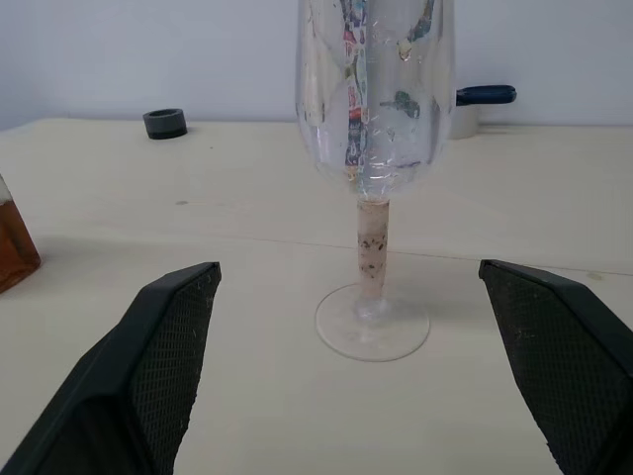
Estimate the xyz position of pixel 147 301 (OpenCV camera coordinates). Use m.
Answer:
(-0.030, 0.012, 0.073)

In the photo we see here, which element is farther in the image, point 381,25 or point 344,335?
point 344,335

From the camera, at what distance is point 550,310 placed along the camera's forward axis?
0.075m

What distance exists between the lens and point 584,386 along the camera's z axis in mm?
65

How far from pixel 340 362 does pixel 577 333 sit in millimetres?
179

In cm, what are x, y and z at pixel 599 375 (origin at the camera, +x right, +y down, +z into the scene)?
(4.8, 2.3, 6.2)

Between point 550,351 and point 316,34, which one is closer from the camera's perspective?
point 550,351

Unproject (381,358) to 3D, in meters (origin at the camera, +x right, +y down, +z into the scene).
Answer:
(0.044, 0.074, 0.233)

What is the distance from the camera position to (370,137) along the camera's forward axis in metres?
0.176

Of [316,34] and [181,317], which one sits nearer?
[181,317]

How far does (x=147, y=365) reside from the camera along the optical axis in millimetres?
62

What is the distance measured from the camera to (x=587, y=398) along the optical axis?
6.5 cm

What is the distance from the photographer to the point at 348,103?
169mm

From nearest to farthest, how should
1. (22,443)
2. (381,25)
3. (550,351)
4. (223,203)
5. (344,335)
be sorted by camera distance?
(22,443) < (550,351) < (381,25) < (344,335) < (223,203)

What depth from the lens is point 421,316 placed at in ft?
0.858

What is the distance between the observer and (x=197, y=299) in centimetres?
8.6

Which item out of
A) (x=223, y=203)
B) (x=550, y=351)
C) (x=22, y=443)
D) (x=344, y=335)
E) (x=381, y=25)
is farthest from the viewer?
(x=223, y=203)

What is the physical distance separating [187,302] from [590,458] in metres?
0.077

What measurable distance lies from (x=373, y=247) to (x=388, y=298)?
8.0cm

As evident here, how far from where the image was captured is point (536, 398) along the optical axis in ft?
0.255

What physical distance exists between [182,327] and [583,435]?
0.242 feet

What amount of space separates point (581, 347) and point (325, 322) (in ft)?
0.668

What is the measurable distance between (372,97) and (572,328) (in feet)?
0.414
